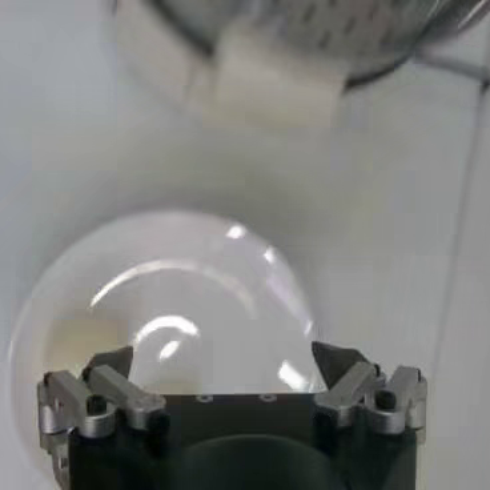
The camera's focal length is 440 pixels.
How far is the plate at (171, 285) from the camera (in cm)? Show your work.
Physical size ~ 29.3 cm
Edges: (9, 373), (296, 280)
Size in pixels = sqrt((296 - 9)**2 + (373 - 280)**2) = 302 px
Depth = focal length * physical size / size in pixels = 440 * 29.3 / 302 = 42.7 cm
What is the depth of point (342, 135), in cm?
49.5
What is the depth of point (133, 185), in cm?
44.4
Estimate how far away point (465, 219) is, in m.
0.536
